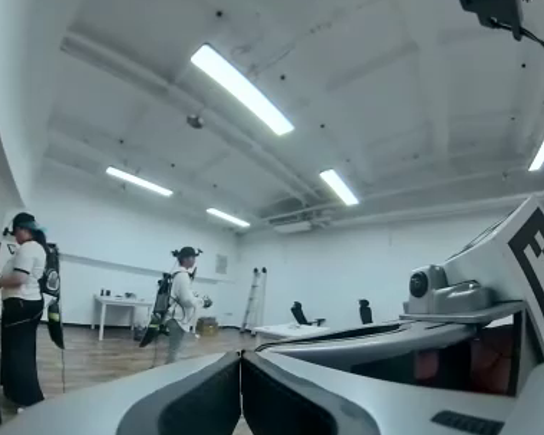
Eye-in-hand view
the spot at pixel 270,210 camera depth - 19 ft.
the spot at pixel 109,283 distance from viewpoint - 12 ft.
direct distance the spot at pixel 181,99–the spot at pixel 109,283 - 13 ft.
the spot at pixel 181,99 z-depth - 9 ft.
